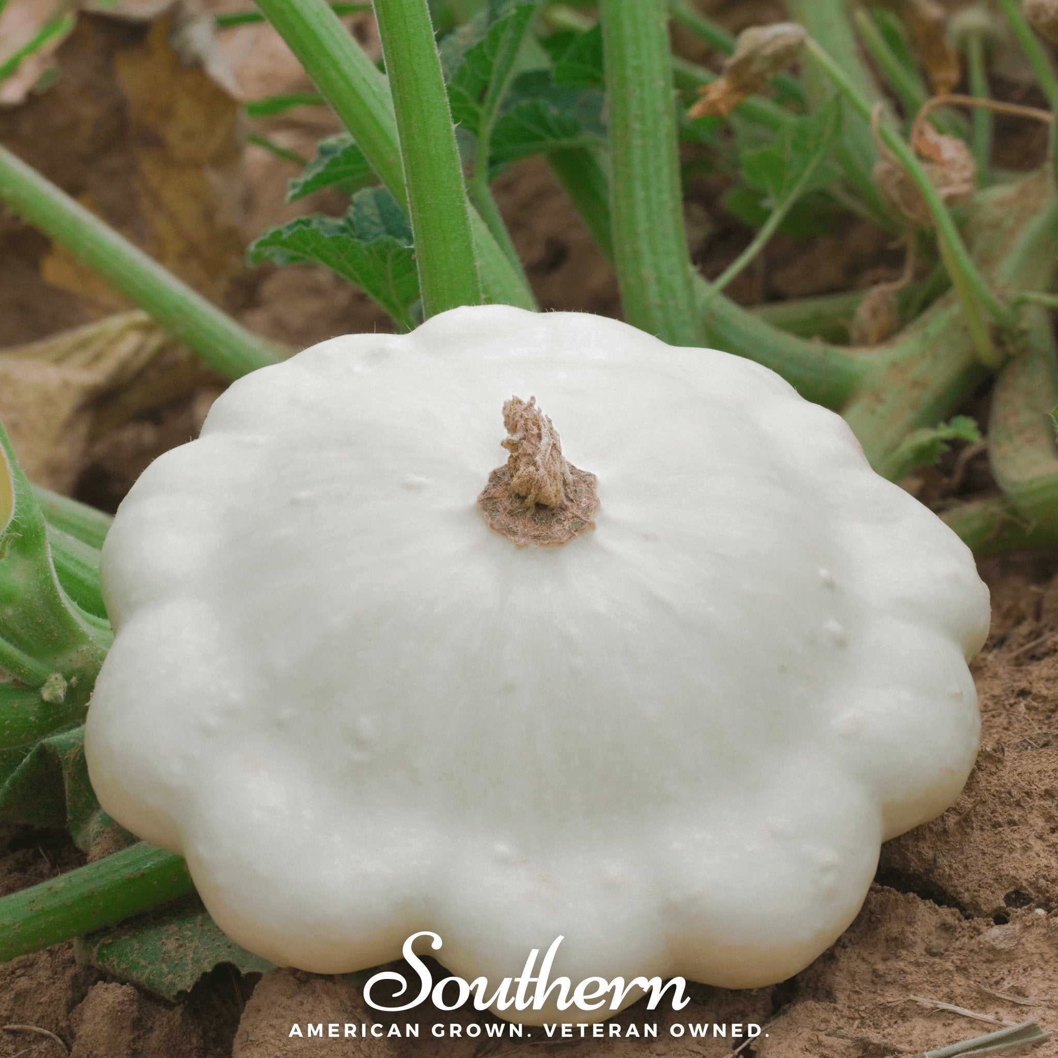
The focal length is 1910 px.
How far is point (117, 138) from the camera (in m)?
0.695
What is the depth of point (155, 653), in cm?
39.7
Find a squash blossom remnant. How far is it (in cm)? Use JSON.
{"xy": [936, 166], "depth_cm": 55.0}
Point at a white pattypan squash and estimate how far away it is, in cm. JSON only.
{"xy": [530, 668], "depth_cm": 38.3}
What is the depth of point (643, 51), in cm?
51.3
